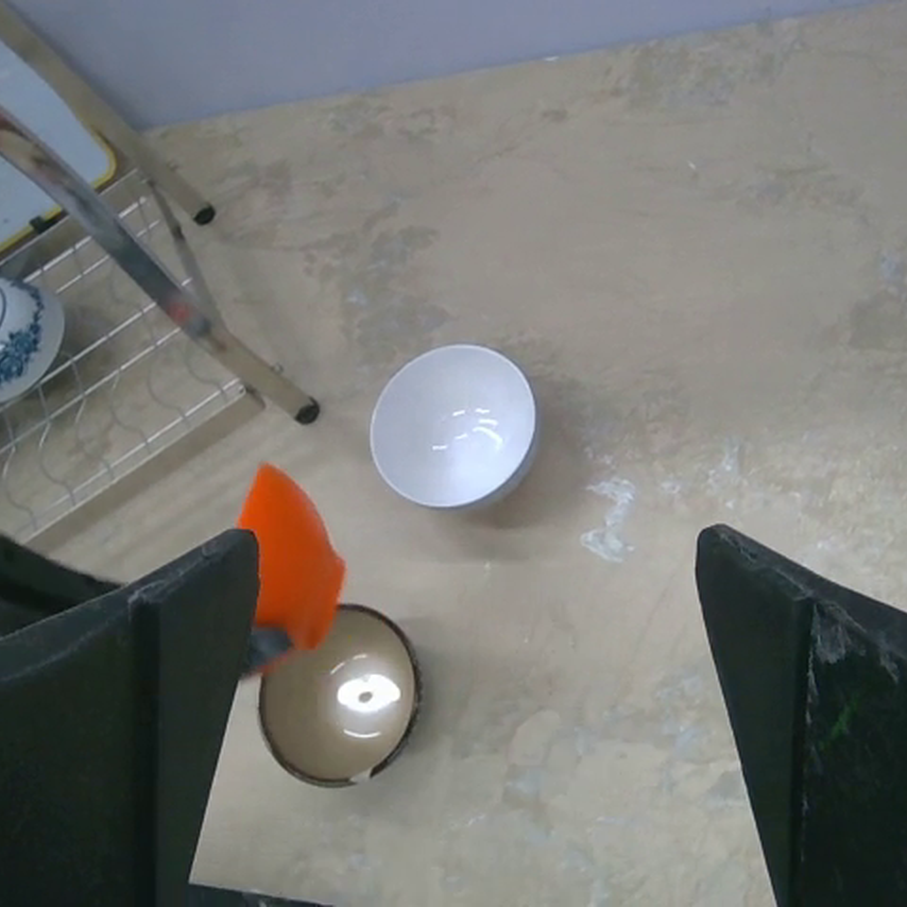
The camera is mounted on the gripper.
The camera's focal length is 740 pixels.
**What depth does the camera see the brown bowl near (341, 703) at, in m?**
roughly 0.523 m

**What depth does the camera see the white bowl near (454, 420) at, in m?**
roughly 0.535 m

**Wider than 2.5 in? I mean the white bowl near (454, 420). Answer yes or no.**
yes

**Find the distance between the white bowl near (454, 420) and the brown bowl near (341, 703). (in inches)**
roughly 8.5 in

